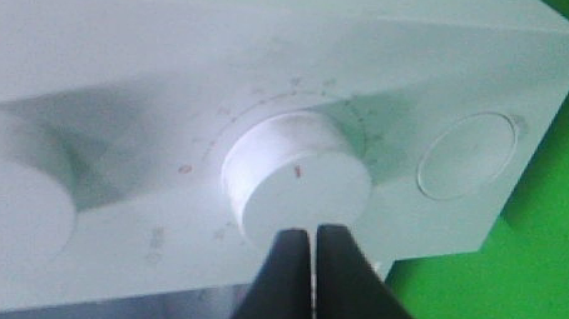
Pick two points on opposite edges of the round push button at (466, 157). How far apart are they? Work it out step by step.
Actual size ≈ 3.4 cm
Edge pixels: (424, 195), (510, 120)
Size in pixels = √((510 − 424)² + (195 − 120)²) = 114 px
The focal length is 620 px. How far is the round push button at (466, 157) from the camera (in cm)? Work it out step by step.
Distance from the camera = focal length × actual size / size in pixels = 620 × 3.4 / 114 = 18.5 cm
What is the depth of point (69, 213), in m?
0.13
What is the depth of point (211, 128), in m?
0.15
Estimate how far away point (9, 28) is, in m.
0.12
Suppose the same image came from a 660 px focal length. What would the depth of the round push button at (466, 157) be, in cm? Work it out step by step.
Distance from the camera = focal length × actual size / size in pixels = 660 × 3.4 / 114 = 19.7 cm
